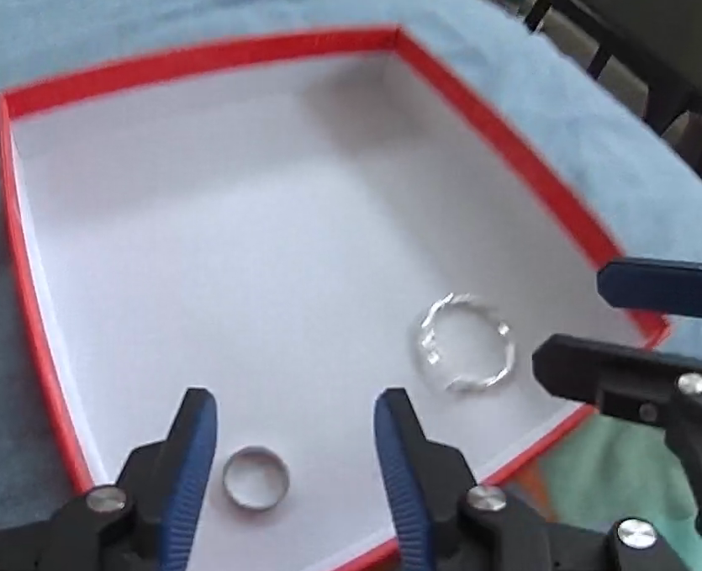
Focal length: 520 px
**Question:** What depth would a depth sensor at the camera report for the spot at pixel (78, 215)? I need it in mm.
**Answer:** 184

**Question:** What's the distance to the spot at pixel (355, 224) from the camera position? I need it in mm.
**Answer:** 216

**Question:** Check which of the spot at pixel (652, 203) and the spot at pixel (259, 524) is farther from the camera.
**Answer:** spot at pixel (652, 203)

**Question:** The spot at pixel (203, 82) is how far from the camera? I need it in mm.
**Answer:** 218

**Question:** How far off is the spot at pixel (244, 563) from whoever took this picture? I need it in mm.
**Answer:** 134

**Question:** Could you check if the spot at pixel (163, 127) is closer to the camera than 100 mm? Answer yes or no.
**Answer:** no

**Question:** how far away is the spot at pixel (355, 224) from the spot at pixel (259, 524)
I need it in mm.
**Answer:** 126

